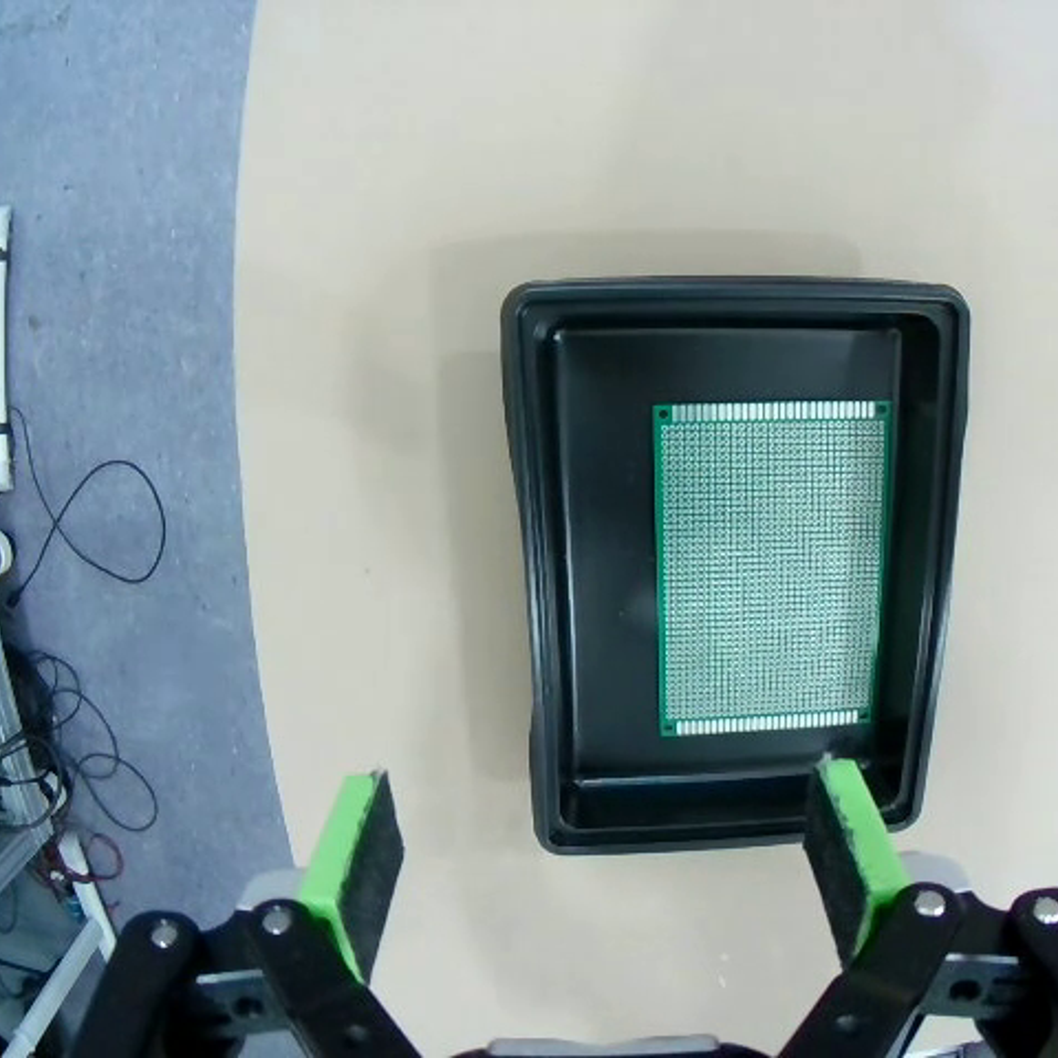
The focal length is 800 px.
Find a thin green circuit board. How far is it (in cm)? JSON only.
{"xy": [770, 490], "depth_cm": 25.7}
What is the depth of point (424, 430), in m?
0.25
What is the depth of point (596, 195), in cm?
23.3
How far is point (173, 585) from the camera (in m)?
1.17
